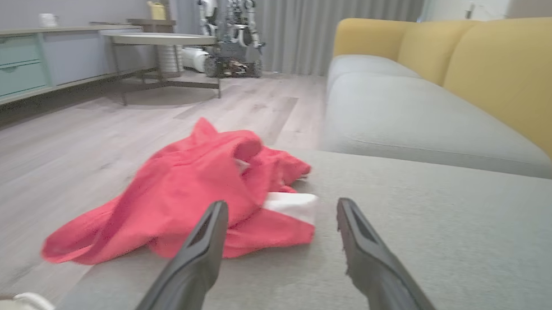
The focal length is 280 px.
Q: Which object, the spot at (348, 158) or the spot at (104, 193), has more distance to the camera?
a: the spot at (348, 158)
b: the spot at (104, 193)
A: b
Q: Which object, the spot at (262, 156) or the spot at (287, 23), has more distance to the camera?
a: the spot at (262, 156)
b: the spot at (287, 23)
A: b
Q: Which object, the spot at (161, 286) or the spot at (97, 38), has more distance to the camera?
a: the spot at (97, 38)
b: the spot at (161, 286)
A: a
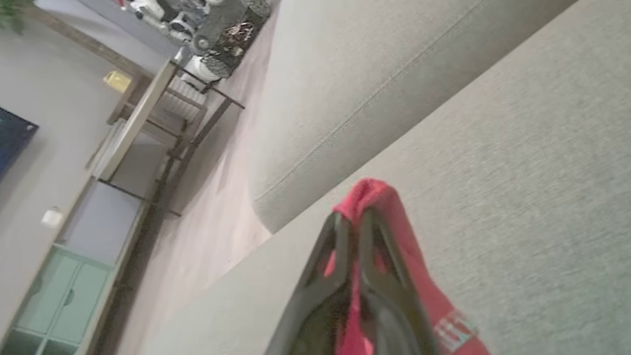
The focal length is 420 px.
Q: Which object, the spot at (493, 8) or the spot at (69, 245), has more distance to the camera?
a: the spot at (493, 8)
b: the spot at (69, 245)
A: b
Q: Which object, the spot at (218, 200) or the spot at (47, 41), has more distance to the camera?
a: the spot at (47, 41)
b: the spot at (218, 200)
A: a
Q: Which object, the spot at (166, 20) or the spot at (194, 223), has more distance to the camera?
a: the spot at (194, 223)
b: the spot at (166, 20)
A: b
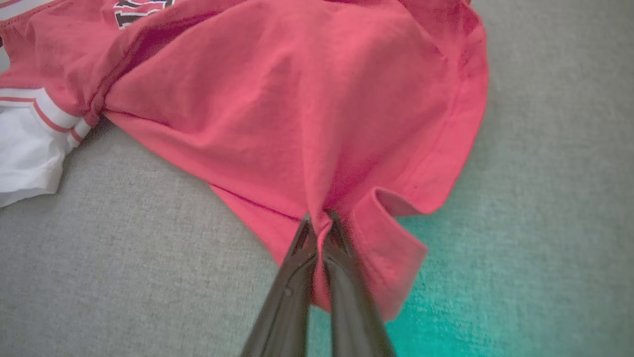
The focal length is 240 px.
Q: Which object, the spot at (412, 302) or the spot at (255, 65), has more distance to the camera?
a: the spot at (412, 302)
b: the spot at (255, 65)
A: b
